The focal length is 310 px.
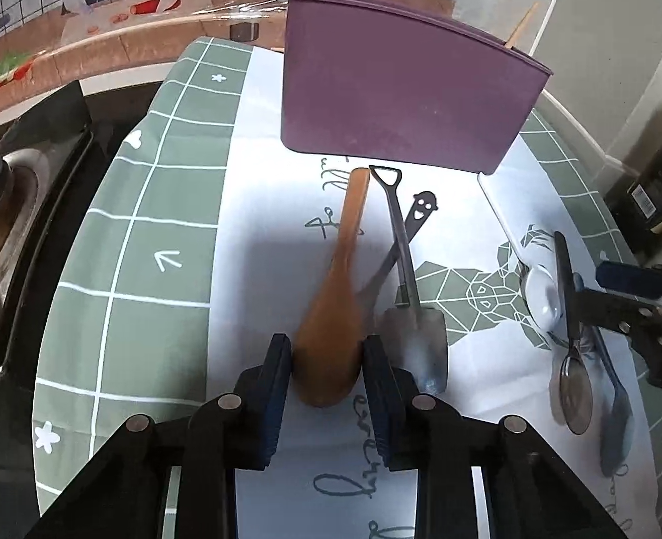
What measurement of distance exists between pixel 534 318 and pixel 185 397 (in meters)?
0.196

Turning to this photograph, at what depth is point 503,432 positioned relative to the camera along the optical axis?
0.061 meters

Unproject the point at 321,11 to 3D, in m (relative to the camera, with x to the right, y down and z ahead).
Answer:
(-0.004, -0.133, 0.119)

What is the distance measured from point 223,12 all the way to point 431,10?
0.814 feet

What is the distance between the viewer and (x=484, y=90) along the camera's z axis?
16.3 centimetres

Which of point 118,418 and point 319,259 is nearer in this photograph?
point 118,418

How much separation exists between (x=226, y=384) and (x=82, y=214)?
137 mm

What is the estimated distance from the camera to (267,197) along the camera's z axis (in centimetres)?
17.7

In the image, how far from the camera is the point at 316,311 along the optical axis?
0.447ft

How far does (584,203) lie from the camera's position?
0.772ft

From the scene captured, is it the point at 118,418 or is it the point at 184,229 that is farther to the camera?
the point at 184,229

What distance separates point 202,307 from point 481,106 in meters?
0.211

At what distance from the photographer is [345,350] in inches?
4.78

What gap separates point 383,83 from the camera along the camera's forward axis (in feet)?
0.524

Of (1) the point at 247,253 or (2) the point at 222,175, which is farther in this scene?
(2) the point at 222,175

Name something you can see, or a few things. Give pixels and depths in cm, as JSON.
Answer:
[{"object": "wooden spoon", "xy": [335, 301], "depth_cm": 13.9}, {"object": "green grid-pattern cloth", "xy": [133, 244], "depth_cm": 13.6}, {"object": "purple caddy", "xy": [404, 87], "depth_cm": 16.3}]

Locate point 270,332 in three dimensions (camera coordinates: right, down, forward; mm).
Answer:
(-27, 28, 135)

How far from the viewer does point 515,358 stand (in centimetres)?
14.7
